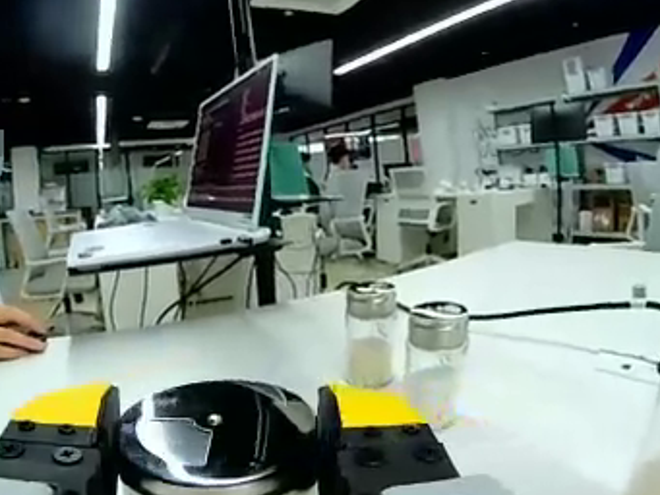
Kindly provide the distance between the point at (291,99) and the point at (504,167). Report lengths in centimetres.
377
Would the point at (291,99) be more than 340cm from the camera in this shot?
No
Is it the case that the point at (504,167) is closer to the camera than the point at (93,302)?
No
What distance is the point at (68,466) from the camera at? Report lengths in centimetres.
6
The point at (68,466) and the point at (256,109): distance? Report lengths in centimetres.
55
Which is closer to where the photo was taken from, the point at (281,188) or the point at (527,405)?
point at (527,405)
How far into the scene is the point at (256,109), counting from the camera? Report lengths in centimetres.
55
